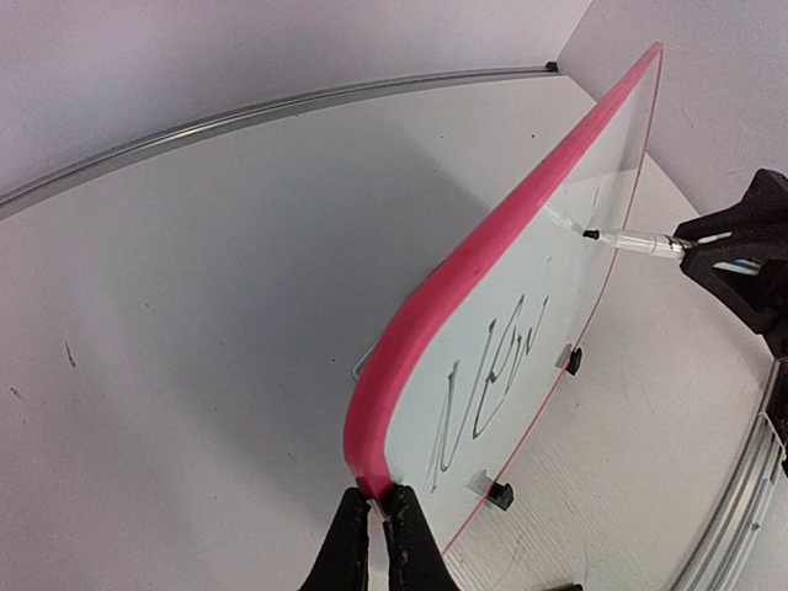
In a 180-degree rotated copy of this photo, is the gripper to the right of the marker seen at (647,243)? Yes
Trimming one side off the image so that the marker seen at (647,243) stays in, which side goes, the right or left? Left
